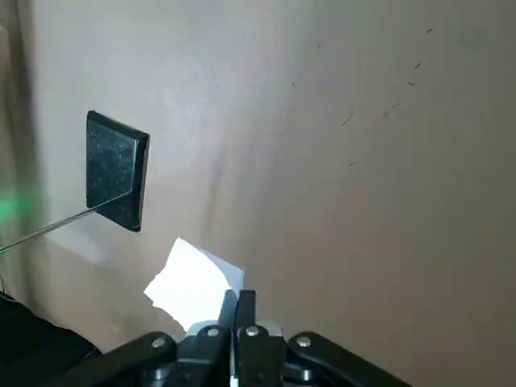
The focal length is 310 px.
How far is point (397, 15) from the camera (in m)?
0.346
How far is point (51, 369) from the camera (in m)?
0.849
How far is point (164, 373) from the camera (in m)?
0.079
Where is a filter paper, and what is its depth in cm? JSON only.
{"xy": [193, 281], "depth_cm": 17.5}
